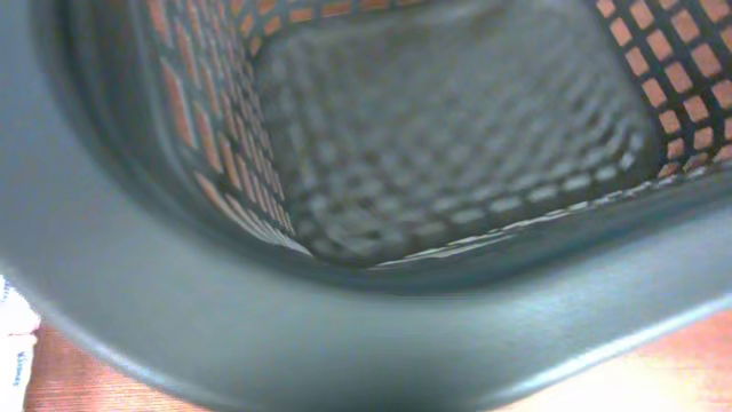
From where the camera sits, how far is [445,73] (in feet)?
1.189

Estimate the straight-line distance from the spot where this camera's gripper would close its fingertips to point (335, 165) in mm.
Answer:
241

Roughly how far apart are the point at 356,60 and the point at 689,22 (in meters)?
0.293

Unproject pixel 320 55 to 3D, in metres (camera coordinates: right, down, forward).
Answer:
(-0.043, -0.143, 0.349)

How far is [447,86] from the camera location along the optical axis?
359 millimetres

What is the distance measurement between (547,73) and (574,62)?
0.035m

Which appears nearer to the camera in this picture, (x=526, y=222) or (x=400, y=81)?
(x=526, y=222)

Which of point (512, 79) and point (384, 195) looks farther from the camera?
point (512, 79)

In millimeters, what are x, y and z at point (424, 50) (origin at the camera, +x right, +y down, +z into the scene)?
(58, -154, 366)

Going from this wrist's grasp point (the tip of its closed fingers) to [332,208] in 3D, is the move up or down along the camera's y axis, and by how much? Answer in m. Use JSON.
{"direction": "up", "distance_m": 0.032}

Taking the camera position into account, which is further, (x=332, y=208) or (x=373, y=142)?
(x=373, y=142)

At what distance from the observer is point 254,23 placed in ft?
1.075

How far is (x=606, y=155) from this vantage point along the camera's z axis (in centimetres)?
35.9

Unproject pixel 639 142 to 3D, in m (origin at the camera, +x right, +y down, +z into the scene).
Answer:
(0.272, -0.064, 0.365)

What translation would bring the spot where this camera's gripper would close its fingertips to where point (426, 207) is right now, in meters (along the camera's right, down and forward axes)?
(0.053, -0.033, 0.228)

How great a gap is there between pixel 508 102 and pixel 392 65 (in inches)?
4.67

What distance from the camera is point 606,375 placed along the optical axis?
1.072ft

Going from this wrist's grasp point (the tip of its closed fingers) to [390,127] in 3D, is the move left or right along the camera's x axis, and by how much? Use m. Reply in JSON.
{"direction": "right", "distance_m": 0.023}

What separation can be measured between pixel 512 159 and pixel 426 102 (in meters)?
0.098

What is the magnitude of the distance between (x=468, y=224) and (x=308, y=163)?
14.9cm

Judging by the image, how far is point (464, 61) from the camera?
1.211 ft

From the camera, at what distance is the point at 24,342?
26.8 cm

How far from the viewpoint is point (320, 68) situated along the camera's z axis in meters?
0.346

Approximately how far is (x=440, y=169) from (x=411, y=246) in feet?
0.249

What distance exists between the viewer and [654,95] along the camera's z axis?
0.365 m
